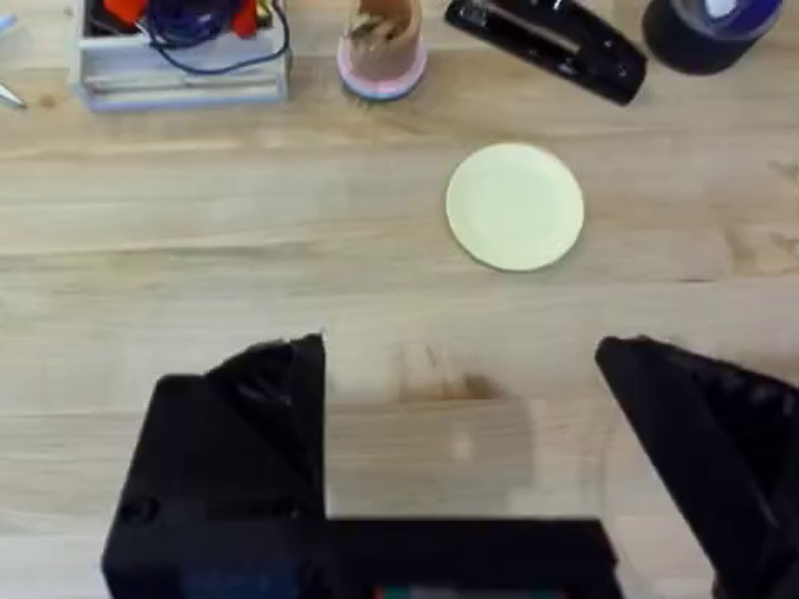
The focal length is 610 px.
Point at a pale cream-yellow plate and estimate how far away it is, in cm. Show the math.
Position in the image: (516, 205)
Endpoints: (446, 207), (583, 207)
Size in pixels = 583 − 446 = 137 px
True size ≈ 11.4 cm
Distance = focal length × true size / size in pixels = 610 × 11.4 / 137 = 50.8 cm
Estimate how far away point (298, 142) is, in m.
0.54
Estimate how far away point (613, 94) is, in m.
0.54
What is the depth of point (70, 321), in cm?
50.8
